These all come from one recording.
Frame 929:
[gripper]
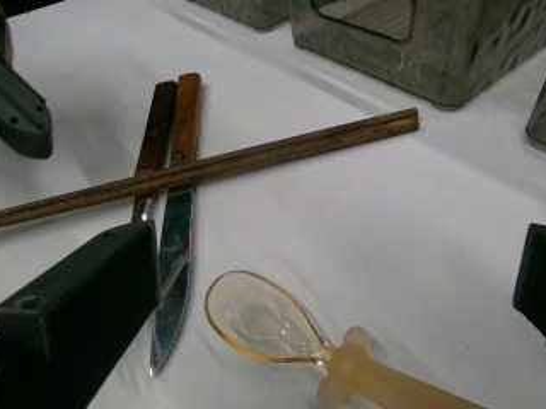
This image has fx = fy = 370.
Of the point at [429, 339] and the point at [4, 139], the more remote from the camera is the point at [4, 139].
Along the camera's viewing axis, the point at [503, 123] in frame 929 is 191 millimeters out.
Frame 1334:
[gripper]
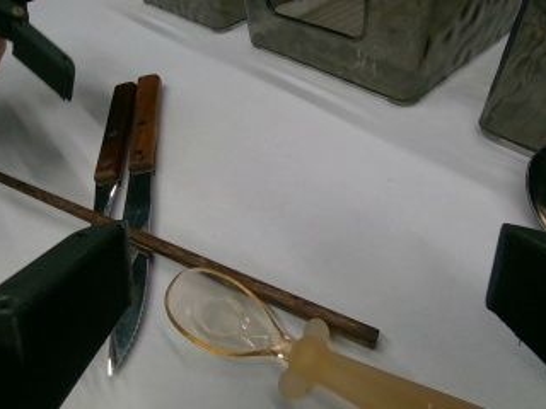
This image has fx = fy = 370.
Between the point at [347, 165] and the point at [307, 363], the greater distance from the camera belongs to the point at [347, 165].
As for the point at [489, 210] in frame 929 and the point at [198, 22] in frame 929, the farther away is the point at [198, 22] in frame 929.
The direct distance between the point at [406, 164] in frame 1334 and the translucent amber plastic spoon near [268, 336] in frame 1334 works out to 109 millimeters.
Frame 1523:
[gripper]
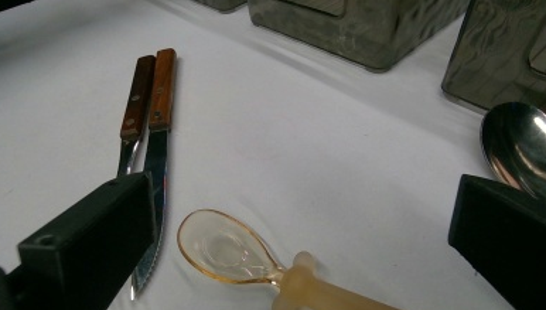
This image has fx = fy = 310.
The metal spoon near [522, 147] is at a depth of 141 millimeters.
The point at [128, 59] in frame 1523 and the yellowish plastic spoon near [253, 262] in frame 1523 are 238 millimeters apart.
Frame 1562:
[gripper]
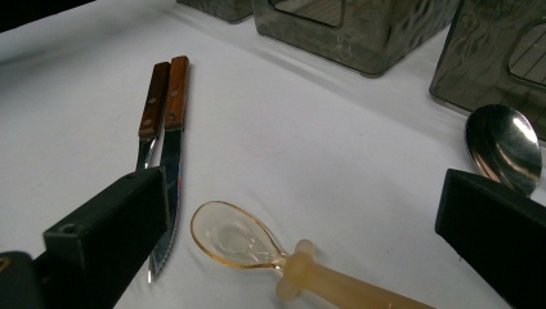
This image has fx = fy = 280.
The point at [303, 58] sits 248 millimeters from the camera.
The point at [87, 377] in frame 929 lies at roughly 64 millimeters from the camera.
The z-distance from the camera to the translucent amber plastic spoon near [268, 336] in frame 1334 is 135 millimeters.
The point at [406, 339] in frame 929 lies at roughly 128 millimeters from the camera.
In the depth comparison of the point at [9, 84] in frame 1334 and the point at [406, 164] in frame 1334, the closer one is the point at [406, 164] in frame 1334.
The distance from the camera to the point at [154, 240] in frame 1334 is 165 millimeters.
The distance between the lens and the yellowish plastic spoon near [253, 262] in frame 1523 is 135 millimeters.
